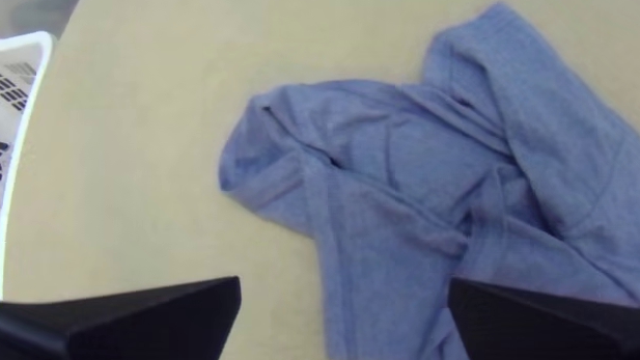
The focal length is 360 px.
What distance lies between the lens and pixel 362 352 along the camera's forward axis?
0.225 m

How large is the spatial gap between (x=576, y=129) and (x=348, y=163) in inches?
7.83

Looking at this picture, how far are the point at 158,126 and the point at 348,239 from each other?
17.8 cm

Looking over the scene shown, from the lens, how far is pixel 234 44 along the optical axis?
0.929ft

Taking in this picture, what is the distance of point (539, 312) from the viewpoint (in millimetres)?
58

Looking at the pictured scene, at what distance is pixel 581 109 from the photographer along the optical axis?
0.812ft

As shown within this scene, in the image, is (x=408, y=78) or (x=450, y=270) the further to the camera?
(x=408, y=78)

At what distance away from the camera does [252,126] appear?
0.252 metres

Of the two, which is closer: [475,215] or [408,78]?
[475,215]

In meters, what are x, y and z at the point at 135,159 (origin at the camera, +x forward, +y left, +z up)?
(0.268, 0.153, 0.018)

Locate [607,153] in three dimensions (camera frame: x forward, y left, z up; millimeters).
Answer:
(238, -249, 27)

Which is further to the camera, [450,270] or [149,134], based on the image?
[149,134]

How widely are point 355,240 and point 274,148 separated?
85 millimetres

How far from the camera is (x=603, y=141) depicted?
0.789ft

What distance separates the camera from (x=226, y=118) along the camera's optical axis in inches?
10.57

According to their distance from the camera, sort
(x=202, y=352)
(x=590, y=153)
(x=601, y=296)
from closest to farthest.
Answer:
(x=202, y=352)
(x=601, y=296)
(x=590, y=153)

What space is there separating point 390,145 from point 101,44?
0.304 meters

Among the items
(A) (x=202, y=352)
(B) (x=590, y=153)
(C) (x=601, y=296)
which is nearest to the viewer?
(A) (x=202, y=352)

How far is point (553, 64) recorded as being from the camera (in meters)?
0.251

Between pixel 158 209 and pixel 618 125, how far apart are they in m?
0.406

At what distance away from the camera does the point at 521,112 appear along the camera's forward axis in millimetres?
246

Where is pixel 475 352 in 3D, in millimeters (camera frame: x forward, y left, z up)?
(84, -43, -48)

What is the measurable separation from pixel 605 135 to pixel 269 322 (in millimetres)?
321
